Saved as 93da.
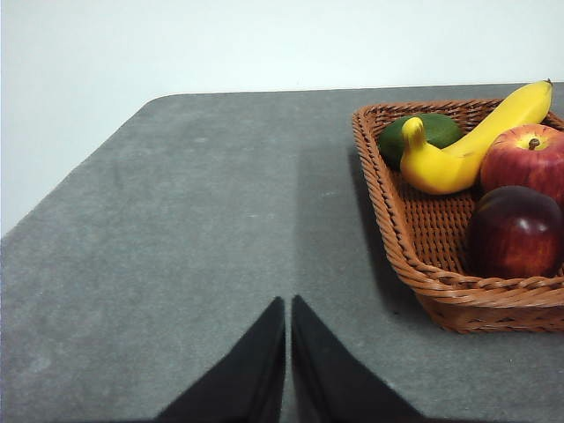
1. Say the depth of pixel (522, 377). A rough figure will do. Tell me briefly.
About 228 mm.
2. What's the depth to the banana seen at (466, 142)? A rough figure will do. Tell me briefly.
Somewhere near 361 mm.
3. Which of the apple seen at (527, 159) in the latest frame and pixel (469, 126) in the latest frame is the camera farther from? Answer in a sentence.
Pixel (469, 126) in the latest frame is further away.
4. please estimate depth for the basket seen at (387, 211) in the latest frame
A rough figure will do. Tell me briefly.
Somewhere near 267 mm.
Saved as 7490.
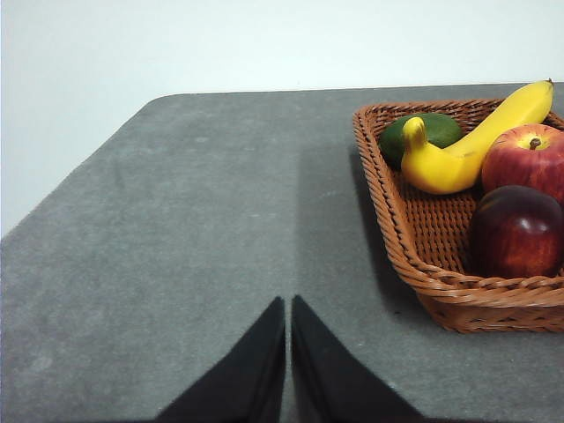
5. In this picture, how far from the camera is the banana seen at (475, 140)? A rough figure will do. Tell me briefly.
360 mm.
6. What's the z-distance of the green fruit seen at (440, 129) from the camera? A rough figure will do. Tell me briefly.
387 mm or so.
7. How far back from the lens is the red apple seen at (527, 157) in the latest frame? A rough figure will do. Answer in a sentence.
The camera is 301 mm from the red apple seen at (527, 157) in the latest frame.
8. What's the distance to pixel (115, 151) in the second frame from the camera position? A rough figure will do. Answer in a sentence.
It's 523 mm away.
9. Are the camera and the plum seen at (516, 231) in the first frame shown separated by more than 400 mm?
no
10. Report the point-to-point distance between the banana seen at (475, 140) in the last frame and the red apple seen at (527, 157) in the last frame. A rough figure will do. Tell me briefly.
~64 mm
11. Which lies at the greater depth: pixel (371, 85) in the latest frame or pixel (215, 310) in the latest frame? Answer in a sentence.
It's pixel (371, 85) in the latest frame.
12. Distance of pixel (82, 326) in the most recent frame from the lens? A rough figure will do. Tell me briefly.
Maybe 272 mm.
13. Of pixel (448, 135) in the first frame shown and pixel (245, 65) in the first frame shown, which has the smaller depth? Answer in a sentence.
Pixel (448, 135) in the first frame shown is closer to the camera.
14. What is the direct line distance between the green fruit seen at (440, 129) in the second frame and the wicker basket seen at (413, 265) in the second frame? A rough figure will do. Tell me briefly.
approx 214 mm
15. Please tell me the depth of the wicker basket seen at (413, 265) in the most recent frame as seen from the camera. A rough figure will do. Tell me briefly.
Roughly 220 mm from the viewpoint.
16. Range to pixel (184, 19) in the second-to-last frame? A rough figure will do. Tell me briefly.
About 652 mm from the camera.
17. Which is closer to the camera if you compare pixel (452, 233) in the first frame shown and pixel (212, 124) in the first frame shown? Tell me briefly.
Looks like pixel (452, 233) in the first frame shown.
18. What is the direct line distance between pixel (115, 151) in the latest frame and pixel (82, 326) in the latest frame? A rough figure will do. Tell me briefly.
Best guess: 308 mm.
